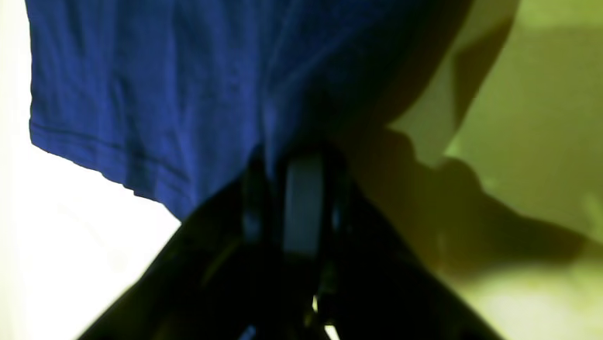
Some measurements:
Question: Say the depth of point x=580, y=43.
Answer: About 9.7 centimetres.

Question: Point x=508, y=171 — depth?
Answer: About 10.8 centimetres.

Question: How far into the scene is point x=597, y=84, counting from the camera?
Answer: About 10.0 centimetres.

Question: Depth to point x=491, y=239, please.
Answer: About 11.4 centimetres.

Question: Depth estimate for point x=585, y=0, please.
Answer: About 9.8 centimetres.

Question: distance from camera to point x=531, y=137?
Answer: About 10.4 centimetres.

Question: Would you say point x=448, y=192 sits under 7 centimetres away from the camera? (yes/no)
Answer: No.

